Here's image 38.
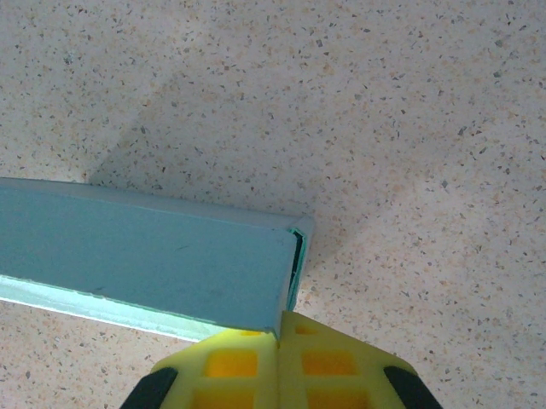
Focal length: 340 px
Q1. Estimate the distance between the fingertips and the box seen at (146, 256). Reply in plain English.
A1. Looks like 4.2cm.

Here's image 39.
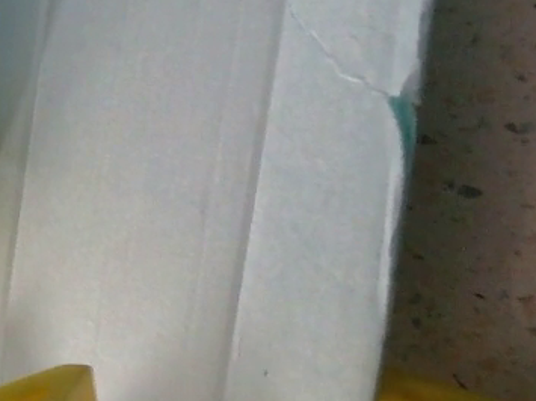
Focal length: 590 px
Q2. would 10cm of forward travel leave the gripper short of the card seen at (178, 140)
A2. No

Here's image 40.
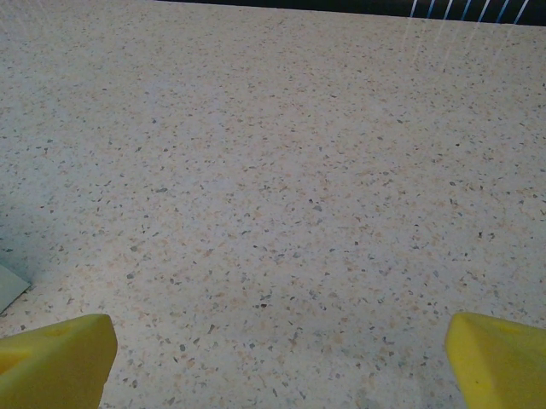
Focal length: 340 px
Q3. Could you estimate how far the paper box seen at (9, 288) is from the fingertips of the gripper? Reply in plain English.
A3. Roughly 16.6cm.

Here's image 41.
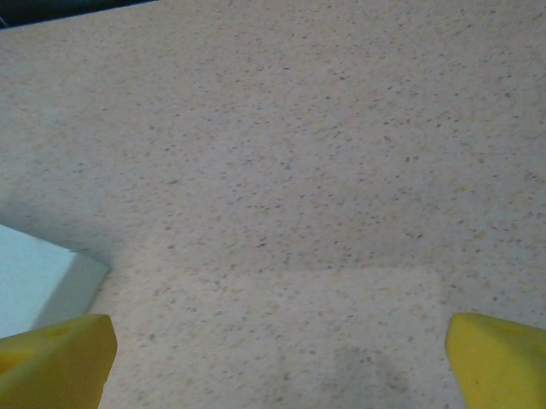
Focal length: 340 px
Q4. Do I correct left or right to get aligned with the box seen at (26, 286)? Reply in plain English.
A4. Left, judging by the image.

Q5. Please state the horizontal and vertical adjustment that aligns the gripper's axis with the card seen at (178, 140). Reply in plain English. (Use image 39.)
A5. Needs 0.9cm left and 1.9cm up to point at the card seen at (178, 140).

